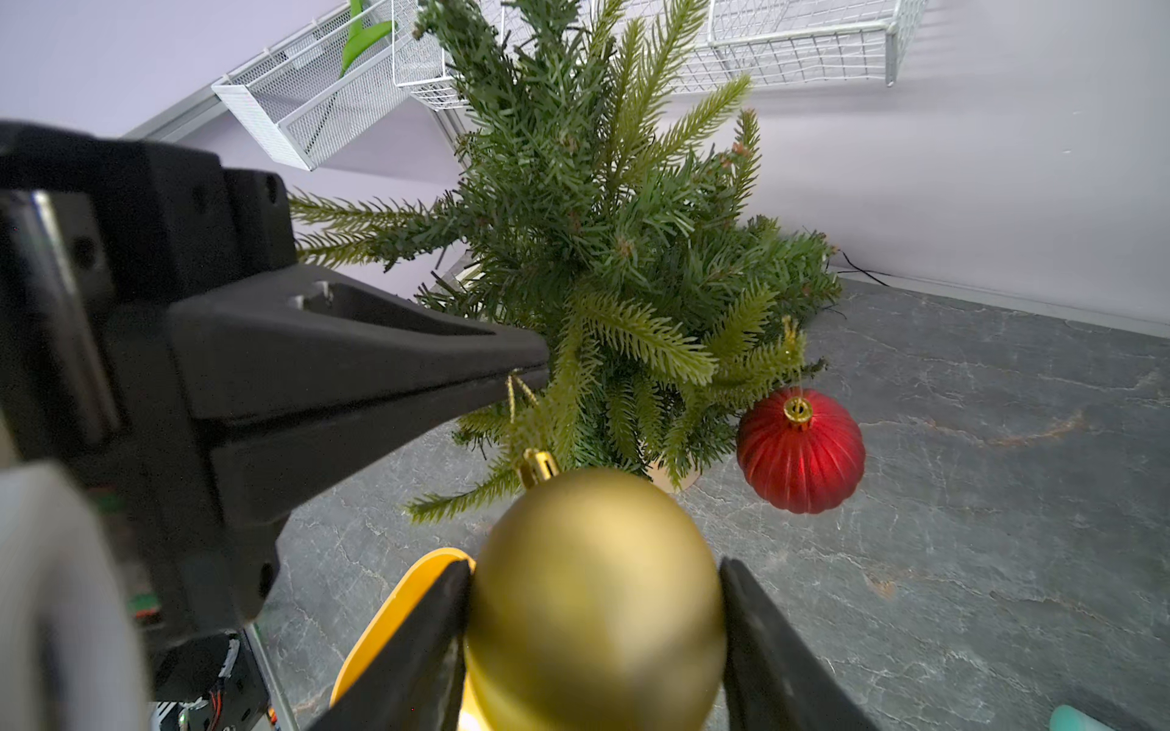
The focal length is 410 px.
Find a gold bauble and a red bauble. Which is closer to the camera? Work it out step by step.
Gold bauble: at (594, 608), depth ≈ 7.1 cm
Red bauble: at (800, 448), depth ≈ 17.9 cm
Depths: 7.1 < 17.9
Answer: gold bauble
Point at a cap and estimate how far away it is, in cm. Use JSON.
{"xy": [538, 464], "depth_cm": 9.7}
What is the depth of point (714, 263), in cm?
22.3
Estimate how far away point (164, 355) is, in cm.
6.7
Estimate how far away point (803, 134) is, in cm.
44.7
